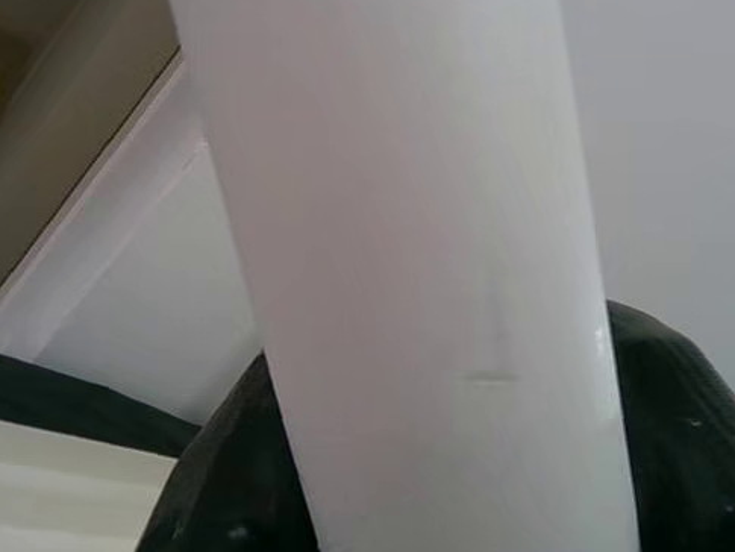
What is the Euclidean distance between the surface at column 291, row 464 and the surface at column 317, row 328 in centimeters? Answer in JSON. -> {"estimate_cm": 1.4}
For the log: distance between the surface at column 649, row 328 and the surface at column 420, row 291 in centimeters? Answer in JSON. -> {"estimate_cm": 3.0}
Tell me if the surface at column 302, row 439 is nearer to the camera than 4 cm. Answer in JSON. -> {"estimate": false}
Give me the direct distance from the surface at column 723, row 542 to the surface at column 626, row 472. Use centimeters. Answer in JSON. -> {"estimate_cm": 1.0}
